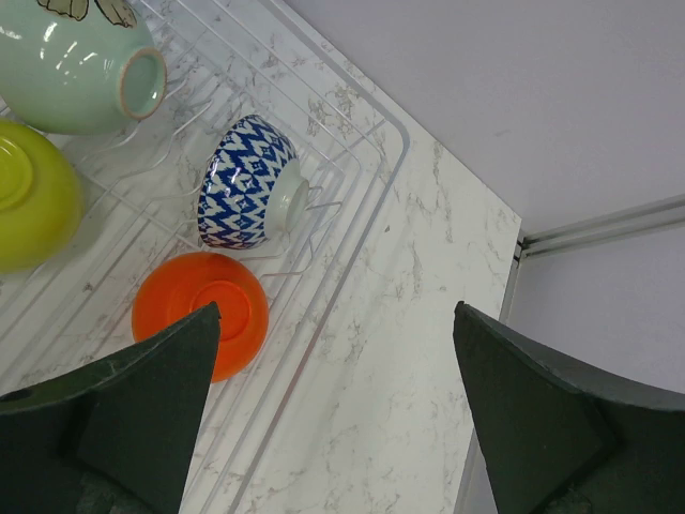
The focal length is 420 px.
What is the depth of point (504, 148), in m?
0.573
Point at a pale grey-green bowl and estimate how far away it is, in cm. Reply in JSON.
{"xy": [70, 59], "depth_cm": 25.4}
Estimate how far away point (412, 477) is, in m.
0.468
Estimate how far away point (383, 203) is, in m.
0.526
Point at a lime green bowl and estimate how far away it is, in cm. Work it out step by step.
Location: (32, 209)
Edge pixels: (41, 135), (41, 262)
Span in pixels = 262 - 135 = 127 px
Physical span ~ 8.8 cm
Distance = focal length * physical span / span in pixels = 420 * 8.8 / 127 = 29.1 cm
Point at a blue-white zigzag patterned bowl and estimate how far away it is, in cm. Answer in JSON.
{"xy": [246, 182], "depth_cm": 30.3}
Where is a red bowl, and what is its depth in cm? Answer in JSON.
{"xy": [238, 311], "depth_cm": 32.2}
